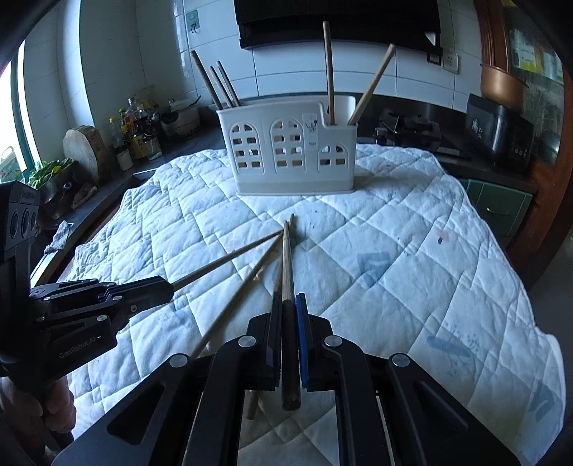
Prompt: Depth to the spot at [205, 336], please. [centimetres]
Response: 17.4cm

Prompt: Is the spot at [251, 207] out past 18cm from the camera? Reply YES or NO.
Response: YES

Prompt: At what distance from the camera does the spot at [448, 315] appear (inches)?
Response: 6.3in

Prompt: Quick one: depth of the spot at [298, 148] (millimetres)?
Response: 284mm

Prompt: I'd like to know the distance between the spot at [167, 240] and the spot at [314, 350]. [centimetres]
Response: 27.8cm

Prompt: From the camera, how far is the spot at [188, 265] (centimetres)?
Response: 24.5cm

